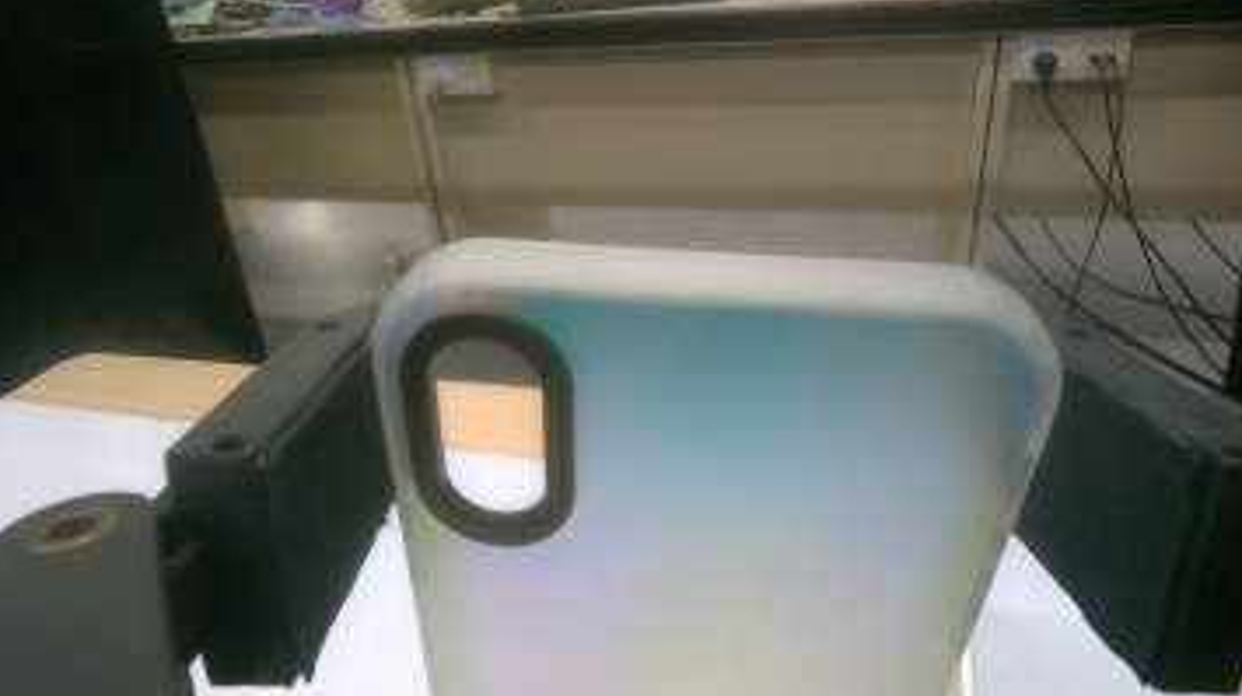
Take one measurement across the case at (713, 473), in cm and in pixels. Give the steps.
Real span ≈ 6.6 cm
Edges: (393, 473), (1030, 473)
Span in the image = 1030 - 393 = 637 px
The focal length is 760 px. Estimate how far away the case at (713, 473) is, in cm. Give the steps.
Depth = focal length × real span / span in the image = 760 × 6.6 / 637 = 7.9 cm
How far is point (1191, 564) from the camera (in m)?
0.071
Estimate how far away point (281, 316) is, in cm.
213.0
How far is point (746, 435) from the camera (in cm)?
7.6
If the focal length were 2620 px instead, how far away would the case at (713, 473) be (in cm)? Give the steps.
Depth = focal length × real span / span in the image = 2620 × 6.6 / 637 = 27.1 cm
